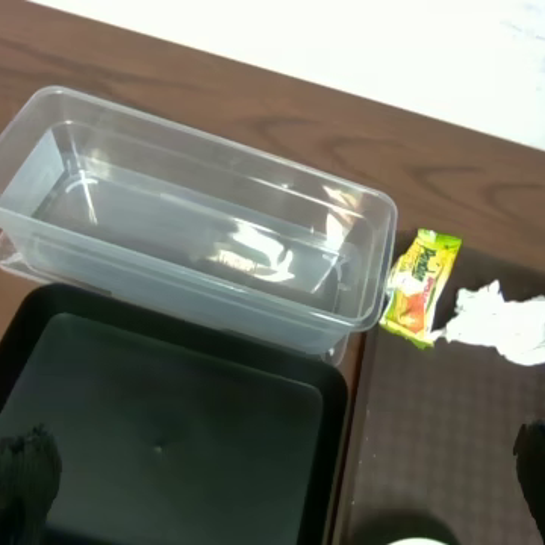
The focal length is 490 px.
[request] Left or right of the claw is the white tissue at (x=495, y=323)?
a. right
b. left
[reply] a
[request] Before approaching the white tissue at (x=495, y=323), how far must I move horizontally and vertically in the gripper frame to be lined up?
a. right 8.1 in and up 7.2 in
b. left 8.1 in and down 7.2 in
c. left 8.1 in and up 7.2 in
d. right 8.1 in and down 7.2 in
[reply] d
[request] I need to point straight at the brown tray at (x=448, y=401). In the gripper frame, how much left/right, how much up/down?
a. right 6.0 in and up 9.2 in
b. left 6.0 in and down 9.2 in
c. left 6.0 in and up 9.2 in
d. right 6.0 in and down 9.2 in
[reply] d
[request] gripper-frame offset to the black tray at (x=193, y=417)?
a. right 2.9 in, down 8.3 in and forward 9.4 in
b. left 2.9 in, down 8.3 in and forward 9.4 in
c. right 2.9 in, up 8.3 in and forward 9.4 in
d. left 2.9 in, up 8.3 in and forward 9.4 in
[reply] b
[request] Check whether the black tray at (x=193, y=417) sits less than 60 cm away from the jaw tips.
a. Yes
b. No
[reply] a
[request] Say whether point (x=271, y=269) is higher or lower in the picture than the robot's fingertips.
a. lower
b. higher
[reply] b
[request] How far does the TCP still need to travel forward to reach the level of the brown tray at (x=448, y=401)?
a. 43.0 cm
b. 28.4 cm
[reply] b
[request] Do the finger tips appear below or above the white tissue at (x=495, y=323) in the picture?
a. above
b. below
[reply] b
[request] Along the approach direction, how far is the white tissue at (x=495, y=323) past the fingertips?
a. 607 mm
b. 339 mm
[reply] b
